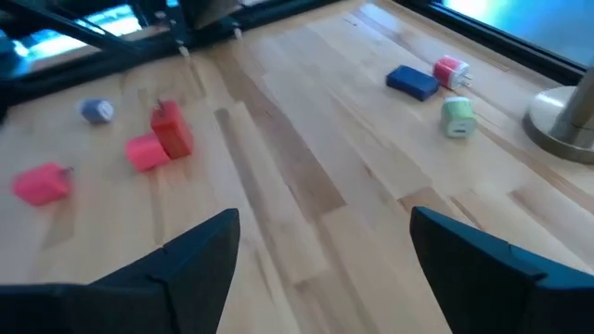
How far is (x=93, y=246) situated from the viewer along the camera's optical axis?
0.994 feet

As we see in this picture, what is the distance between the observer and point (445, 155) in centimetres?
32.2

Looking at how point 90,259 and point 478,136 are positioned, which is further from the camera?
point 478,136

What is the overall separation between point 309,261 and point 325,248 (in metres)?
0.018

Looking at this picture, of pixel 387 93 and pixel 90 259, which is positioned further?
pixel 387 93

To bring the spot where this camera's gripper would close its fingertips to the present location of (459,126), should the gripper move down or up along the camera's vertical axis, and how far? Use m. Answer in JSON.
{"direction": "up", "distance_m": 0.061}

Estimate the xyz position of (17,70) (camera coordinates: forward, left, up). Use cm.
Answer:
(55.5, 53.5, 17.9)

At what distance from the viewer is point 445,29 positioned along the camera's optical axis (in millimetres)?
500

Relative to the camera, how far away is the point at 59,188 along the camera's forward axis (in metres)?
0.346

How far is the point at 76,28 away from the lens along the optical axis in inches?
18.80

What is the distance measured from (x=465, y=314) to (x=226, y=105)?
40.9 cm

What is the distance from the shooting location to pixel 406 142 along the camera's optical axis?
34.1 cm

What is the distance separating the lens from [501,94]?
0.375m

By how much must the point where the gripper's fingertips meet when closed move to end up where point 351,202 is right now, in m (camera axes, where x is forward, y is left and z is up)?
(0.189, -0.036, -0.018)

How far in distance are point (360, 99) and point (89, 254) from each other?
0.356m

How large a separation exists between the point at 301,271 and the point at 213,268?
0.191 m

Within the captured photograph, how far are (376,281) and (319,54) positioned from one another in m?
0.377

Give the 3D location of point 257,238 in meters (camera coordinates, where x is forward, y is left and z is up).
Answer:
(0.285, 0.044, -0.069)

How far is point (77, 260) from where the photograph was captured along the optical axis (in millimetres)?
295

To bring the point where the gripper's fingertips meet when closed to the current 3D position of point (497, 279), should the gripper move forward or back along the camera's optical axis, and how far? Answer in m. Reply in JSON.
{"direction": "back", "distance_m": 0.042}

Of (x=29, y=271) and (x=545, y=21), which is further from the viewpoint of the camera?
(x=545, y=21)

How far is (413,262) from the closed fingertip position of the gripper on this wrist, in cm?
17.5

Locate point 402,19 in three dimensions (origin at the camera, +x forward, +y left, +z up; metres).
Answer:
(0.542, -0.178, 0.265)

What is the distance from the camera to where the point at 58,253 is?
0.302 metres

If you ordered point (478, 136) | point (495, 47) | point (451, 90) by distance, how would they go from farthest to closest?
point (495, 47) → point (451, 90) → point (478, 136)

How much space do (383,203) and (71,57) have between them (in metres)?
0.657

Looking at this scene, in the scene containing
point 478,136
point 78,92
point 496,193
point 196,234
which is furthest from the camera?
point 78,92
